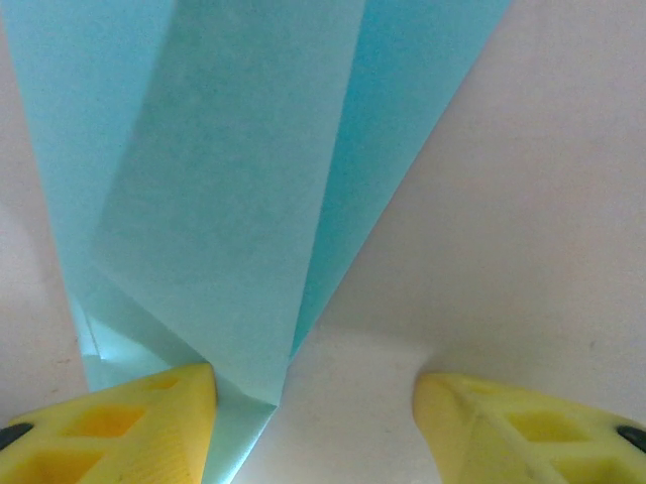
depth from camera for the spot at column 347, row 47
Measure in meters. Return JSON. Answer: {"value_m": 0.061}
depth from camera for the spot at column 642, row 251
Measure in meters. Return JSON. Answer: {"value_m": 0.070}
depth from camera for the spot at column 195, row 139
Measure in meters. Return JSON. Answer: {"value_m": 0.069}
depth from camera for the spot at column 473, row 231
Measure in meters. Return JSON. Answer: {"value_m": 0.072}
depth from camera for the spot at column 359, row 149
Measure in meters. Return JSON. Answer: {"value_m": 0.067}
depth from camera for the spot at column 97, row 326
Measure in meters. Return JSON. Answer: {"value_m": 0.090}
